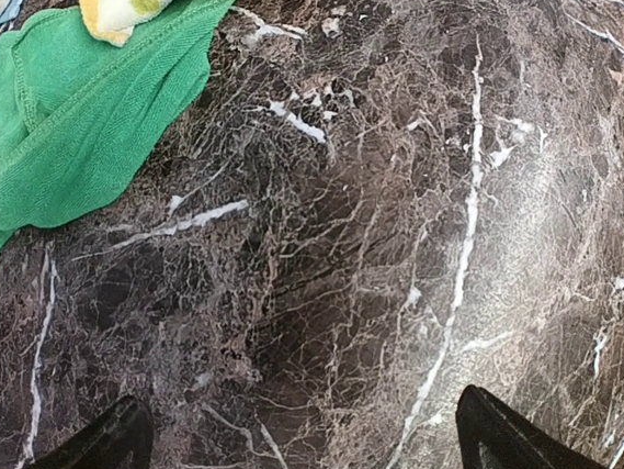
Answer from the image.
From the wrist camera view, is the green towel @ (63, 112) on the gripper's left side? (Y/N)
Y.

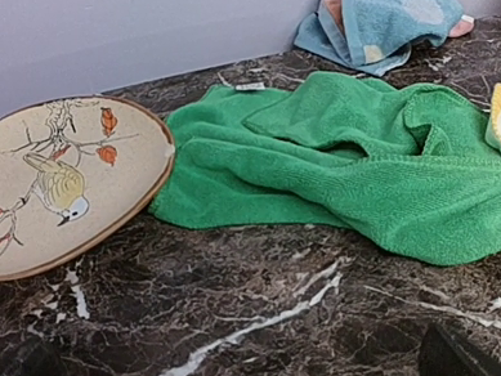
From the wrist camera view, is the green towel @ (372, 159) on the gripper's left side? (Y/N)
N.

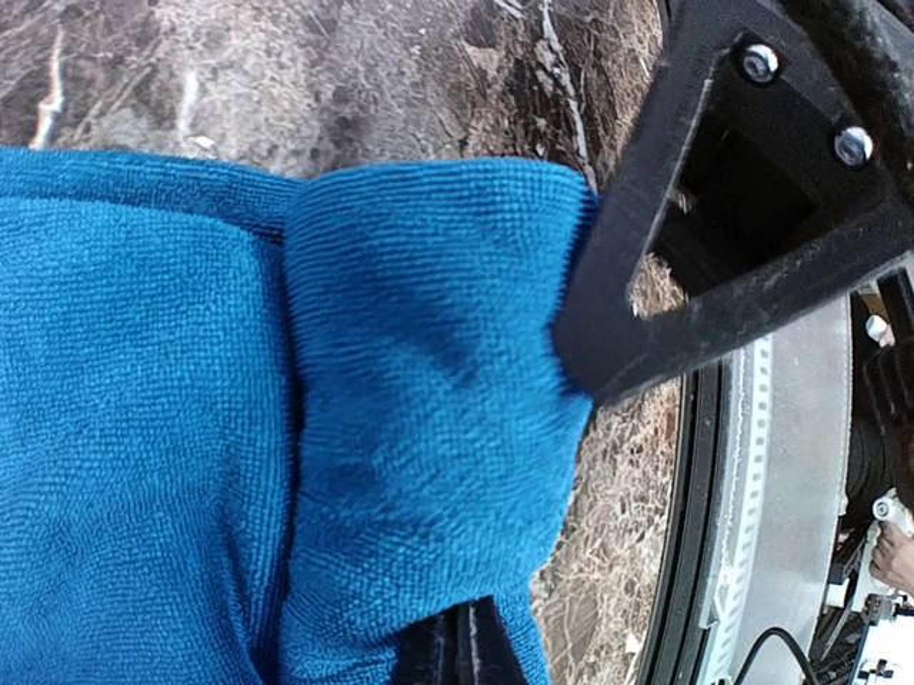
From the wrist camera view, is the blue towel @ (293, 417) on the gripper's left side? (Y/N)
Y.

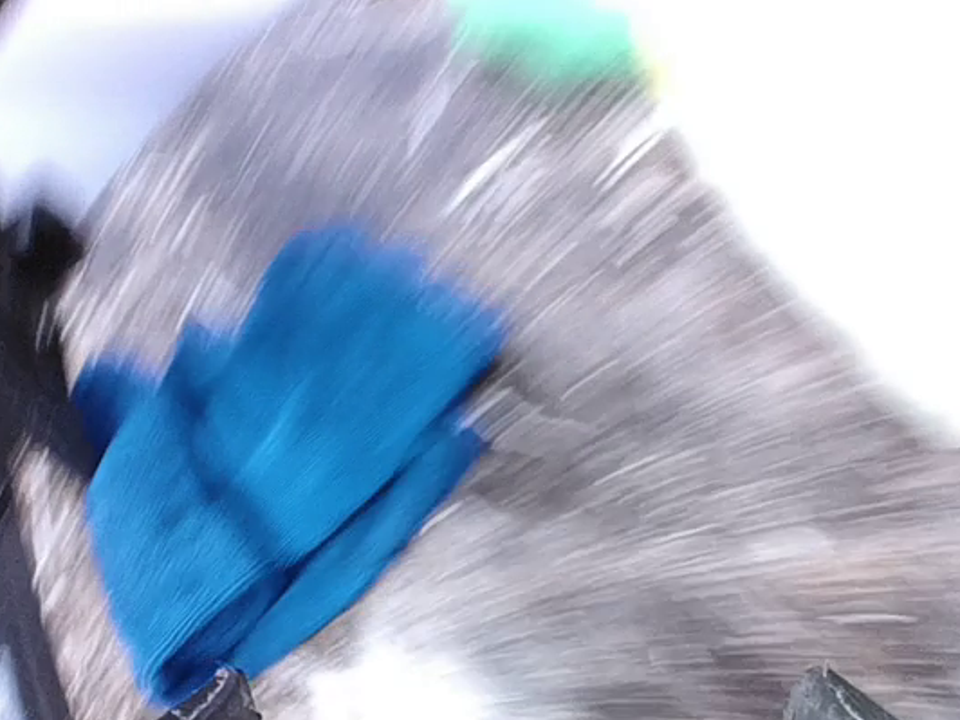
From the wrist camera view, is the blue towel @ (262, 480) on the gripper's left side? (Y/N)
Y.

